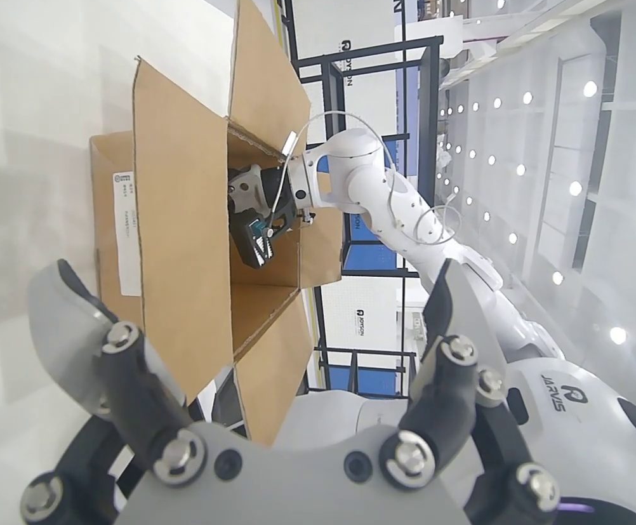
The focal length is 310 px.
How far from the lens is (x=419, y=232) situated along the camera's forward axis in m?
0.442

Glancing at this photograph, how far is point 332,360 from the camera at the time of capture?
387.1cm

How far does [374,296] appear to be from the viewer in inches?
142.11

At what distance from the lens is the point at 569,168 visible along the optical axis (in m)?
4.267

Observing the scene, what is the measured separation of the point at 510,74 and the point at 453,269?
6615 mm

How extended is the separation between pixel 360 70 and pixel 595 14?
14.198 feet

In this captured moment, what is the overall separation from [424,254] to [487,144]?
253.77 inches

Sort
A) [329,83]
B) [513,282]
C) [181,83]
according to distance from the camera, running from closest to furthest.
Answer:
[181,83], [329,83], [513,282]

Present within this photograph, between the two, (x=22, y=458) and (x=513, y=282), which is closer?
(x=22, y=458)

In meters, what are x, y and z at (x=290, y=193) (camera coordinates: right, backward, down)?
(-0.036, -0.396, -0.090)

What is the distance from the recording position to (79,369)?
77 mm

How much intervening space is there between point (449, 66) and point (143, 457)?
6.675m

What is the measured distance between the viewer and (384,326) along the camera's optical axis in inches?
147.58

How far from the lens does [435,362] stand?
3.29 inches

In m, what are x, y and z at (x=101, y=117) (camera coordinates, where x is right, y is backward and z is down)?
(-0.230, -0.293, -0.154)

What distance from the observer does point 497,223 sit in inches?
223.79

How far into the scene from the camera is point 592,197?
13.258ft

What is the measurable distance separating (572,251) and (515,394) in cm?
513.4

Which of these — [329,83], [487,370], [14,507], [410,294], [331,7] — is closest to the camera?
[487,370]

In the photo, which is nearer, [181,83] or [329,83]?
[181,83]

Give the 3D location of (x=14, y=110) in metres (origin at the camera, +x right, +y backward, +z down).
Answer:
(-0.248, -0.213, -0.124)

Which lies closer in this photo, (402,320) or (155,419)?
(155,419)

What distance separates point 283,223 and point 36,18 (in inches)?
12.32
